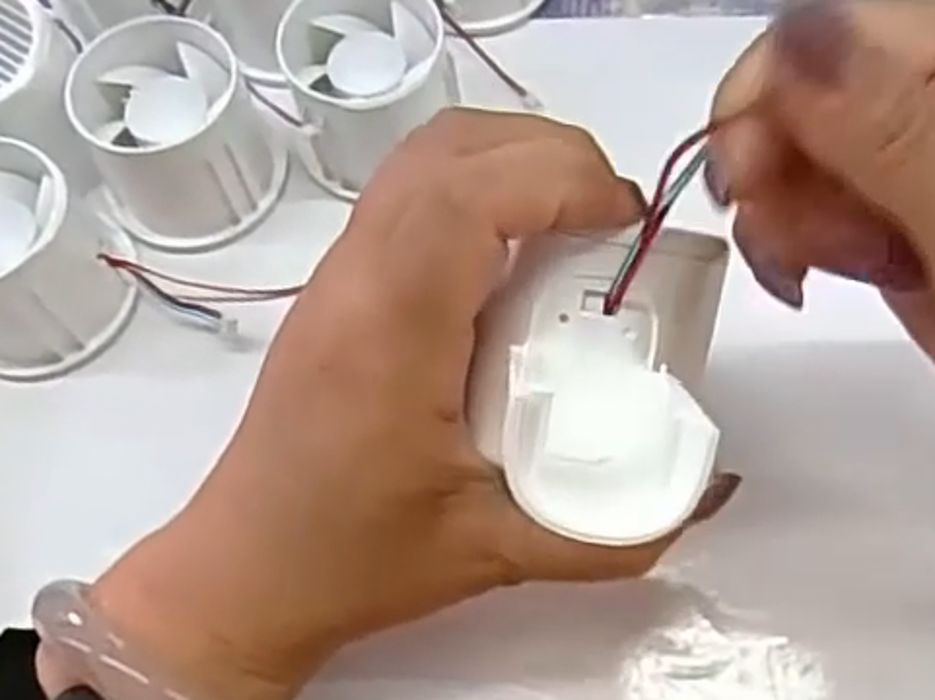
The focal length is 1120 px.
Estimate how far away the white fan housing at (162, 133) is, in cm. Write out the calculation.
Edges: (123, 22), (232, 242)
Physical span: about 7.7 cm
Span in the image = sqrt((232 - 123)^2 + (242 - 22)^2) = 246 px
Distance from the camera = focal length * physical span / span in the image = 1120 * 7.7 / 246 = 35.1 cm
